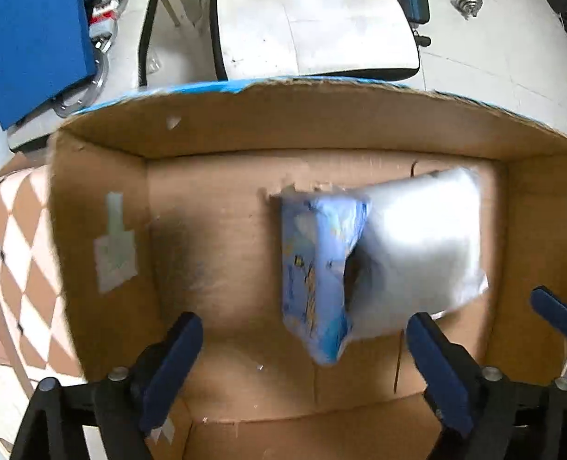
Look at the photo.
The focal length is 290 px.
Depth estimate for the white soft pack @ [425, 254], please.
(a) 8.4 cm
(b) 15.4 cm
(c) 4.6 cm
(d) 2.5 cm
b
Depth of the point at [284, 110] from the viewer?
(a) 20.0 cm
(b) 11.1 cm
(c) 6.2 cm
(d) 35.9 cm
b
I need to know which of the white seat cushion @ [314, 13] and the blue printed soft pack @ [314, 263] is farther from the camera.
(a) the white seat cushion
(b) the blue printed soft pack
a
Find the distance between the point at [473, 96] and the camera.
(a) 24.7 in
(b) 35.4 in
b
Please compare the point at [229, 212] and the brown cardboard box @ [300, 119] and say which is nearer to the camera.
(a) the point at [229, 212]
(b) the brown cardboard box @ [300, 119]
b
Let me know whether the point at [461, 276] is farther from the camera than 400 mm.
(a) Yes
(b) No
b
